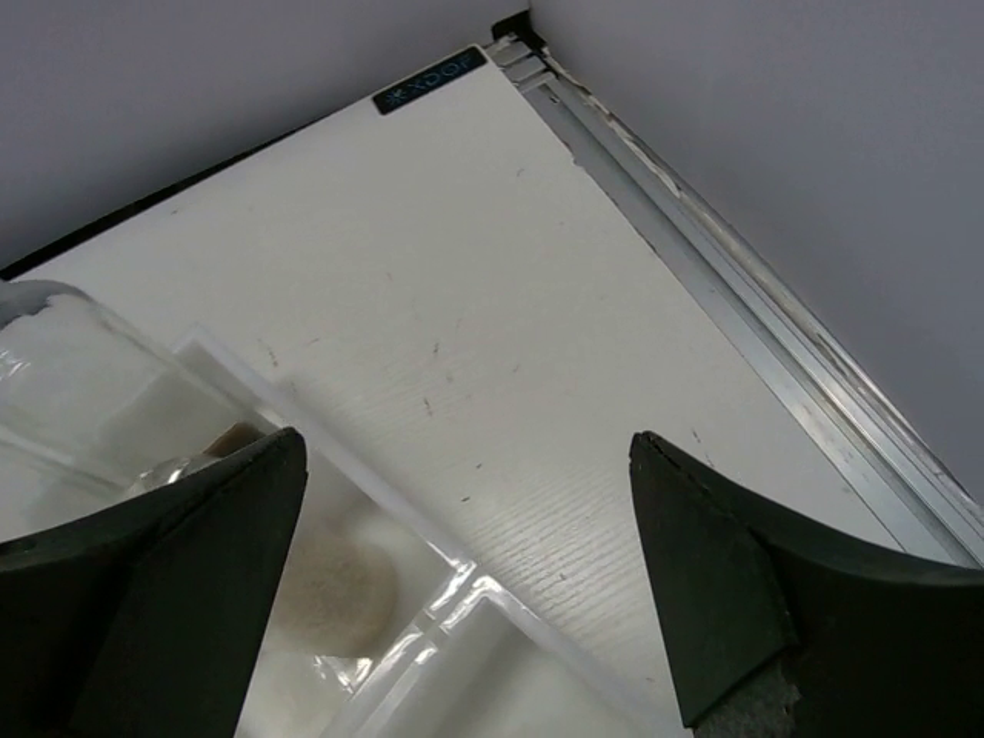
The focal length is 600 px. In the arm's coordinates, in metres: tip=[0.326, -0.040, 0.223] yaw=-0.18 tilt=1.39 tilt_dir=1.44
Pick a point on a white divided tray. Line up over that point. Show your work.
White divided tray: pixel (514, 669)
Spot straight below the gripper: (570, 588)
Gap right in the image: about -0.031 m
Gap up in the image: about -0.040 m
Image right, in the arm's axes = (cos(yaw), sin(yaw)) = (cos(-0.18), sin(-0.18)) = (0.984, -0.179)
Image up, in the arm's axes = (-sin(yaw), cos(yaw)) = (0.179, 0.984)
Move = gap right * image right + gap up * image up = -0.031 * (0.984, -0.179) + (-0.040) * (0.179, 0.984) = (-0.038, -0.034) m
New position = tip + move = (0.326, -0.040) + (-0.038, -0.034) = (0.288, -0.074) m
Distance to move = sqrt((-0.038)^2 + (-0.034)^2) = 0.051 m
Already lined up (within 0.02 m)? 0.051 >= 0.02, so no
